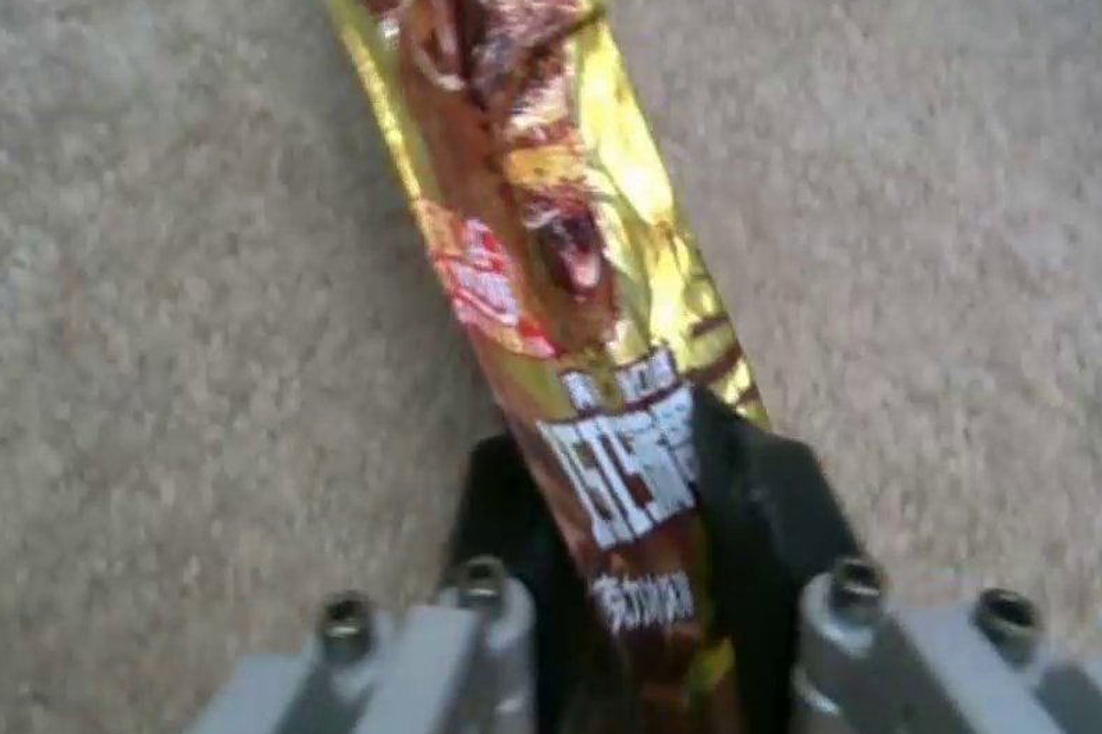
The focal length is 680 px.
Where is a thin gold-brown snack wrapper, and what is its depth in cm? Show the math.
Position in the image: (576, 280)
Edge pixels: (490, 383), (721, 302)
Size in the image = √((721 - 490)² + (383 - 302)²) = 245 px
Physical size ≈ 4.1 cm
Depth = focal length × physical size / size in the image = 680 × 4.1 / 245 = 11.4 cm
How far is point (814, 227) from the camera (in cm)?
15.9
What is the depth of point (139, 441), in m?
0.109
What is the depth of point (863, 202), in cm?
16.6
